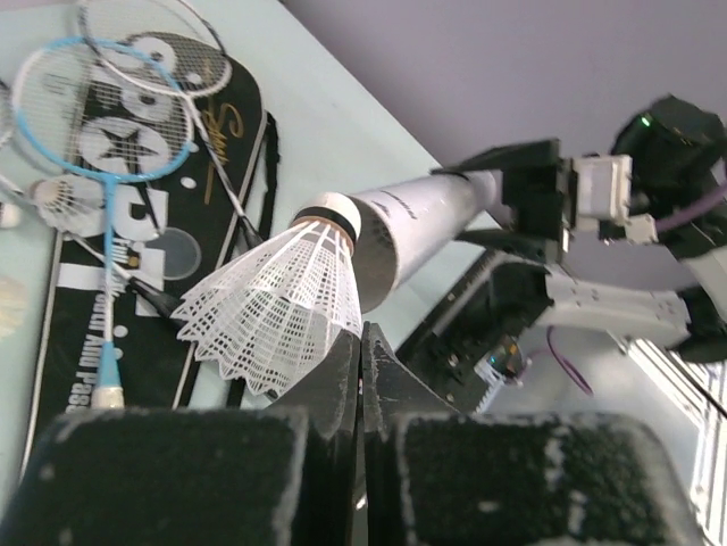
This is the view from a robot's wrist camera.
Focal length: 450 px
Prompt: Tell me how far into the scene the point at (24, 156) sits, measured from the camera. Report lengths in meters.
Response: The camera is 0.507 m from the point at (24, 156).

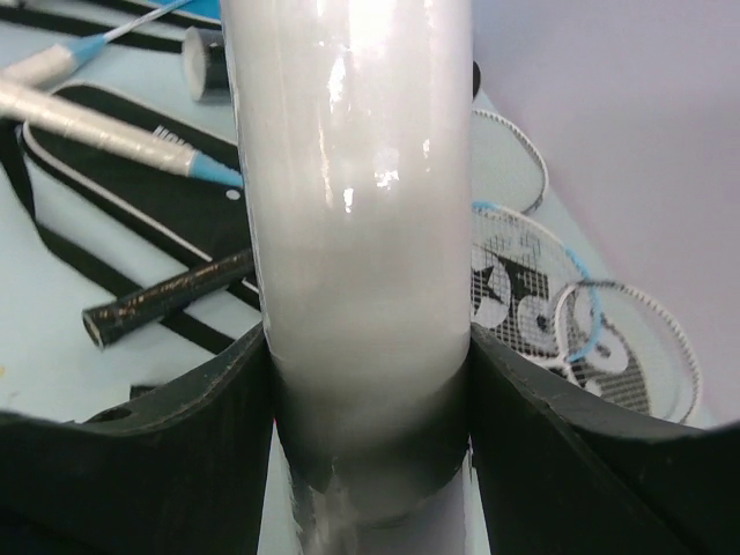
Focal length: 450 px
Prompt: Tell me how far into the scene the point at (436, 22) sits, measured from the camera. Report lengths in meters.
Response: The camera is 0.092 m from the point at (436, 22).

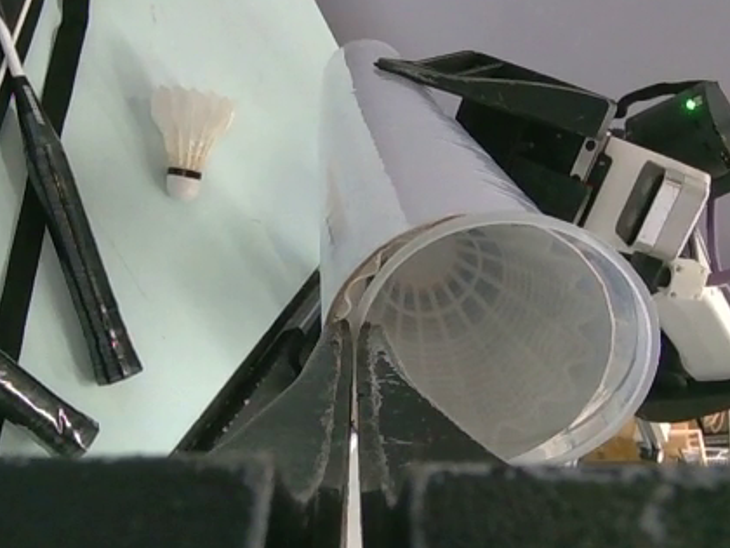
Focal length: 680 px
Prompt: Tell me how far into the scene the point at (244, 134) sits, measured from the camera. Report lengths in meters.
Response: The camera is 0.628 m from the point at (244, 134).

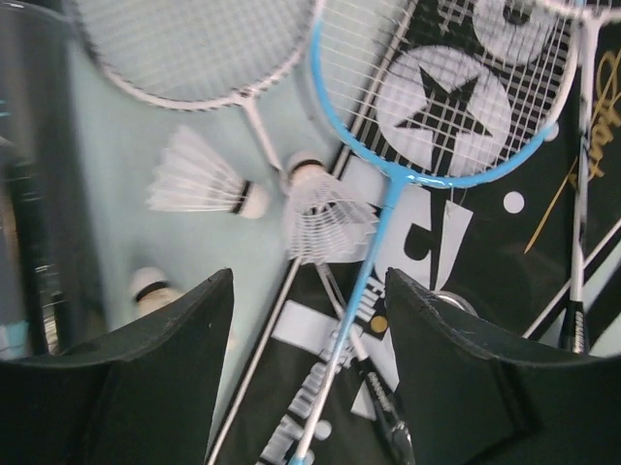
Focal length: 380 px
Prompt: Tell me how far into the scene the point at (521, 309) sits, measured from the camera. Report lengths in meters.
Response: The camera is 0.279 m from the point at (521, 309).

